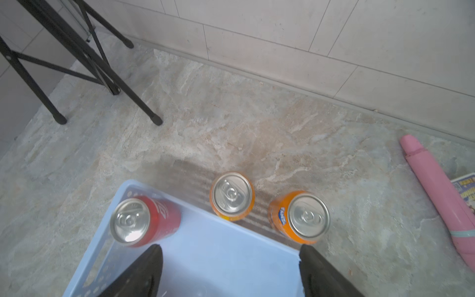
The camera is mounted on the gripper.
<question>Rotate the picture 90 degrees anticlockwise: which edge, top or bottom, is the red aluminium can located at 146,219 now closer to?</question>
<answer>bottom</answer>
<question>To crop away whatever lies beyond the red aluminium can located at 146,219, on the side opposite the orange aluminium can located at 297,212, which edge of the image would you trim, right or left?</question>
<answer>left</answer>
